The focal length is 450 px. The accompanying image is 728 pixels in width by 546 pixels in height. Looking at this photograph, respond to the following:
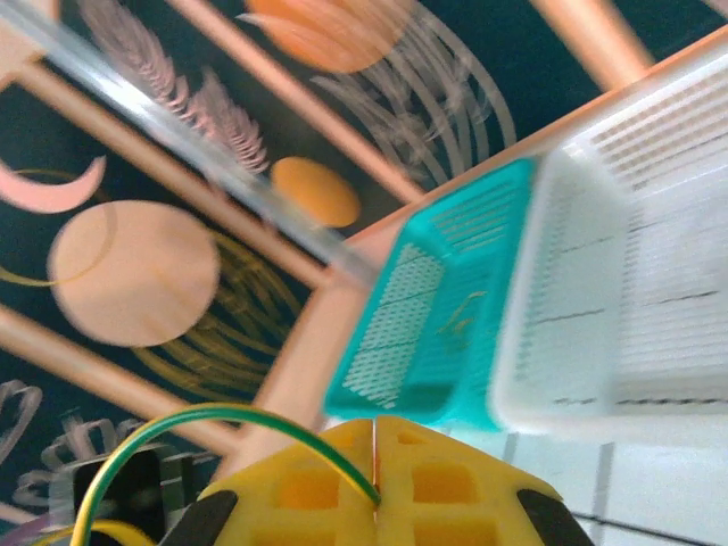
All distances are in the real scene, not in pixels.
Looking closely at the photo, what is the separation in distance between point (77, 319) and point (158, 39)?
0.445 metres

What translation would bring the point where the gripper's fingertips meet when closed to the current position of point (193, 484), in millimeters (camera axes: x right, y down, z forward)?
(-82, 63, 117)

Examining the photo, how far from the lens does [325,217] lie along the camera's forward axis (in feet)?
2.934

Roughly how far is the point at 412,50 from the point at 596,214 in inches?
11.11

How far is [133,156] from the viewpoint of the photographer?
784mm

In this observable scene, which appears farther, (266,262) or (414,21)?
(266,262)

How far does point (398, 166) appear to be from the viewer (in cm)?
69.7

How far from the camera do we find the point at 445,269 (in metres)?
0.735

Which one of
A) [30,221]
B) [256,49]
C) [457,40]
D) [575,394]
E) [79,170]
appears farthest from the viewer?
[79,170]

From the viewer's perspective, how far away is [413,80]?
0.559 m

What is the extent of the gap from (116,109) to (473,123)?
62.1cm

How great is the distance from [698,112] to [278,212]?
2.216 feet

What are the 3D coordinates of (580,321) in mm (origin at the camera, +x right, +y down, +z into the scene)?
(204, 41, 420)

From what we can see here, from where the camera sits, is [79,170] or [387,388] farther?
[79,170]

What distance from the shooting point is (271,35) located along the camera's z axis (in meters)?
0.588

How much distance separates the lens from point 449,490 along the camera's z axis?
7.2 centimetres

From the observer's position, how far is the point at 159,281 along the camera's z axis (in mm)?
766

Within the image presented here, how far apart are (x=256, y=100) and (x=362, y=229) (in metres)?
0.305

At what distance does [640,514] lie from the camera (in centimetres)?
32.6

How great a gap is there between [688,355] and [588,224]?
16.6 cm

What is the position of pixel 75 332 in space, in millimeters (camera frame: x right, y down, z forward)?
(-443, 84, 684)

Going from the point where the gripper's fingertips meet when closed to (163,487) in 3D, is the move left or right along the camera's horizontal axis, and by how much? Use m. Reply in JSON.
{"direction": "left", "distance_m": 0.092}

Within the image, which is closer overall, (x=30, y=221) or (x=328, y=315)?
(x=30, y=221)

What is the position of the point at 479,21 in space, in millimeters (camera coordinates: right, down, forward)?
(122, -270, 469)

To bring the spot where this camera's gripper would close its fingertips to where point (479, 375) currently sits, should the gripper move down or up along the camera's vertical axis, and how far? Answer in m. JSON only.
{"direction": "down", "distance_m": 0.056}

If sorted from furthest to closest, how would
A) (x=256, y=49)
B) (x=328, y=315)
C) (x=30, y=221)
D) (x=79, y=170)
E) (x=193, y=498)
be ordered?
(x=328, y=315), (x=79, y=170), (x=30, y=221), (x=256, y=49), (x=193, y=498)

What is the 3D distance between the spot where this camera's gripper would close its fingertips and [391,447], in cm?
1.8
